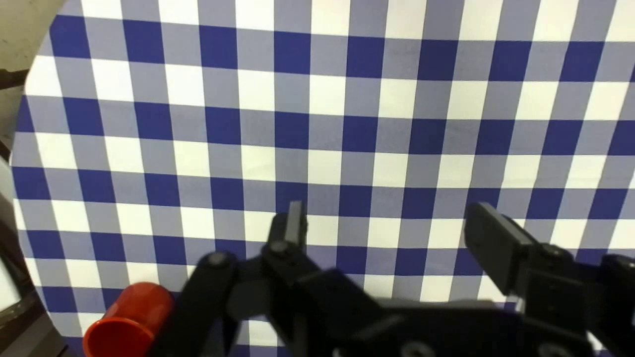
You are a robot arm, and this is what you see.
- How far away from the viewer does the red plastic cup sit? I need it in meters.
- 0.504 metres
